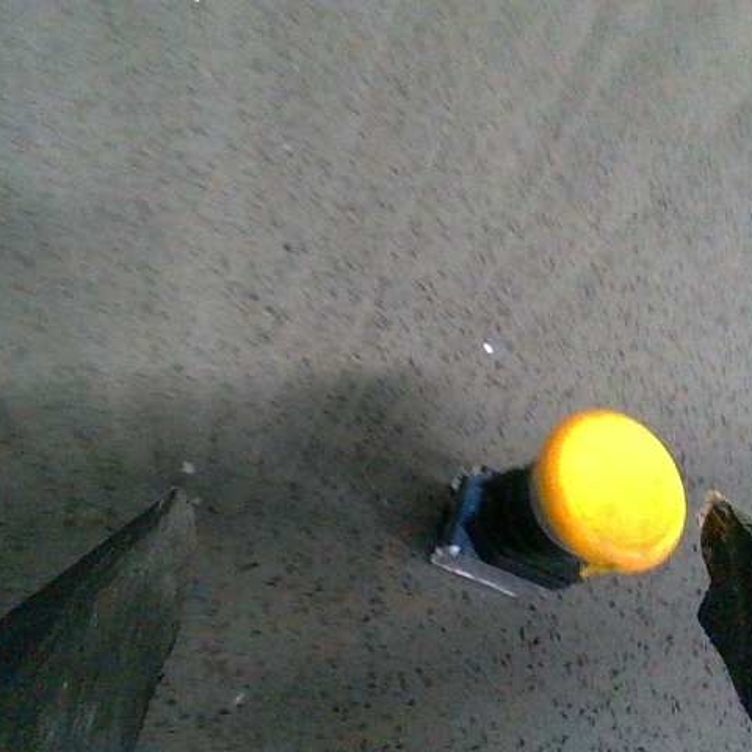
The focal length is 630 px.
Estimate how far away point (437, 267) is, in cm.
25.2
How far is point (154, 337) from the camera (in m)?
0.204
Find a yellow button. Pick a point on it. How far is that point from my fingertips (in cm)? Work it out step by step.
Where the fingertips would meet: pixel (441, 517), depth ≈ 10.2 cm
Yellow button: pixel (611, 497), depth ≈ 13.8 cm
Ahead = object depth − fingertip depth = 13.8 − 10.2 = 3.6 cm
Right of the fingertips ≈ 4.1 cm
Down from the fingertips ≈ 0.4 cm
Total distance = √(ahead² + right² + down²) = √(3.6² + 4.1² + 0.4²) = 5.5 cm
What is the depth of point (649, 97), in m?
0.358
